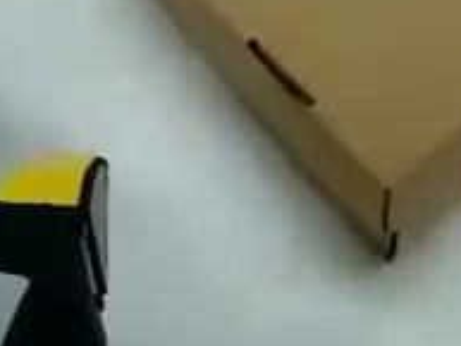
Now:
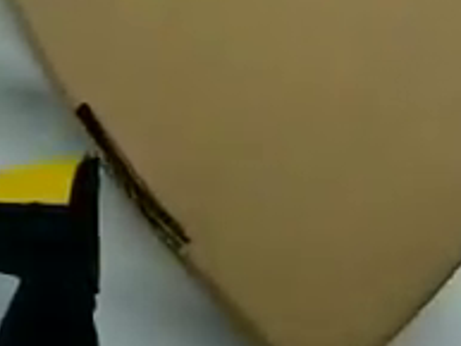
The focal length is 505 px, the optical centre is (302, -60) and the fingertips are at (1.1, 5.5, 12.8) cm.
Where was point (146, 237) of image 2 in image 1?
[261, 165]
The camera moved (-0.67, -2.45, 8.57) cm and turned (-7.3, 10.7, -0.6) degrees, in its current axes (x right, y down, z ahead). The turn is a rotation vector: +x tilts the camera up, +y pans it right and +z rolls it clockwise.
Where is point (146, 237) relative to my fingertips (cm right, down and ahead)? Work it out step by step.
Same point in image 1: (261, 165)
Lens distortion: too large to triangulate
Depth by eye ≈ 15.9 cm
Right of the camera ≈ -5.8 cm
Down from the camera ≈ 11.1 cm
Offset = (right, down, depth) - fingertips = (-5.8, 11.1, 15.9) - (1.1, 5.5, 12.8) = (-6.9, 5.6, 3.1) cm
Would closing now pinch that exact spot? no
